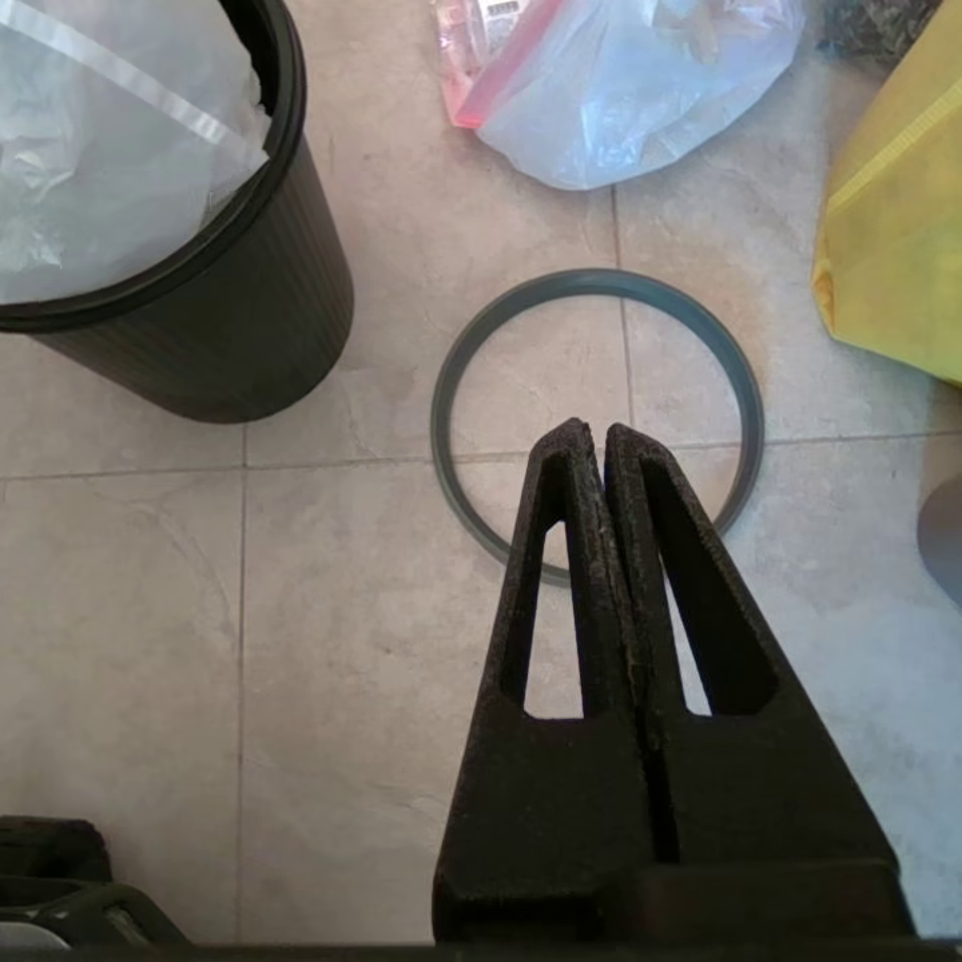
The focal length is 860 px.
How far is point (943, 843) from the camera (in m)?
0.610
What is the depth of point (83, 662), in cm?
64.3
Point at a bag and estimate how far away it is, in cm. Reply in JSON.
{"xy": [616, 78], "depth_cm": 59.1}
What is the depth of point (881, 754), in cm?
62.3
